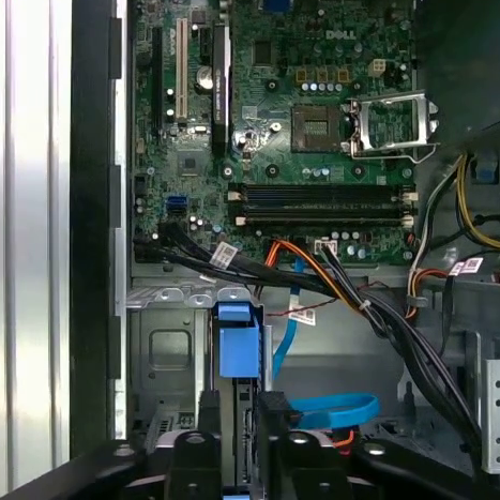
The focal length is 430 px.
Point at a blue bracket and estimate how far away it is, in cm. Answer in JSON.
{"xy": [240, 342], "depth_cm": 22.6}
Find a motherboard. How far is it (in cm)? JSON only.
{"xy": [250, 72], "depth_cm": 37.2}
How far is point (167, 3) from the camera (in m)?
0.371
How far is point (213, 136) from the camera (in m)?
0.304
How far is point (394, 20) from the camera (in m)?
0.373
